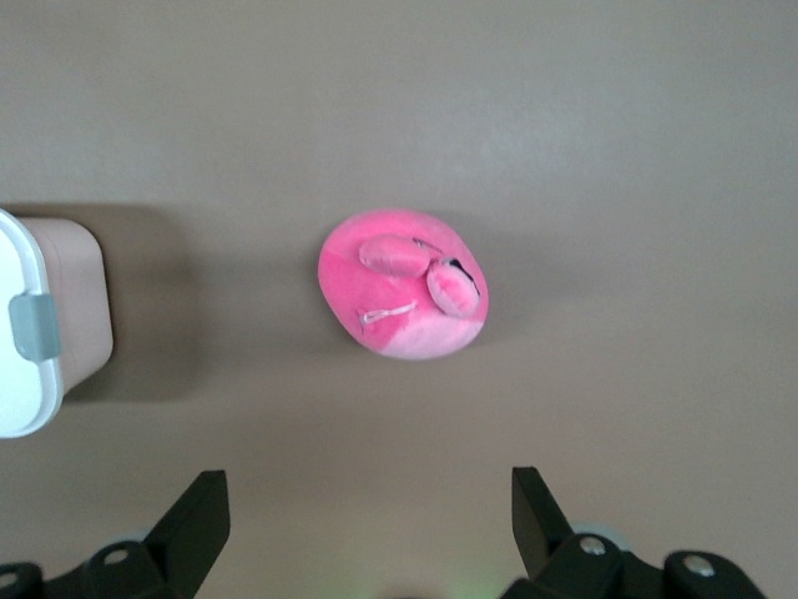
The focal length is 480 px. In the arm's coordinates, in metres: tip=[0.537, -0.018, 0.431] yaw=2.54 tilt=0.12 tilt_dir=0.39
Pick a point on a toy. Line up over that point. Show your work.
Toy: pixel (402, 285)
Where the gripper would land: (407, 301)
Gap right in the image ≈ -0.004 m
Gap up in the image ≈ 0.015 m
Image right, in the arm's axes = (cos(yaw), sin(yaw)) = (cos(2.54), sin(2.54)) = (-0.824, 0.566)
Image up, in the arm's axes = (-sin(yaw), cos(yaw)) = (-0.566, -0.824)
Move = gap right × image right + gap up × image up = -0.004 × (-0.824, 0.566) + 0.015 × (-0.566, -0.824) = (-0.005, -0.015) m
Target = tip + move = (0.537, -0.018) + (-0.005, -0.015) = (0.532, -0.033) m
Distance to move = √((-0.005)² + (-0.015)²) = 0.016 m
Lined up already (within 0.02 m)? 0.016 < 0.02, so yes
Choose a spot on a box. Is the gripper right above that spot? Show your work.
Box: pixel (50, 325)
Where the gripper would land: (407, 301)
Gap right in the image ≈ -0.308 m
Gap up in the image ≈ -0.013 m
Image right, in the arm's axes = (cos(yaw), sin(yaw)) = (cos(2.54), sin(2.54)) = (-0.824, 0.566)
Image up, in the arm's axes = (-sin(yaw), cos(yaw)) = (-0.566, -0.824)
Move = gap right × image right + gap up × image up = -0.308 × (-0.824, 0.566) + (-0.013) × (-0.566, -0.824) = (0.261, -0.164) m
Target = tip + move = (0.537, -0.018) + (0.261, -0.164) = (0.798, -0.182) m
Distance to move = √(0.261² + (-0.164)²) = 0.308 m
Lined up (within 0.02 m)? 0.308 ≥ 0.02, so no
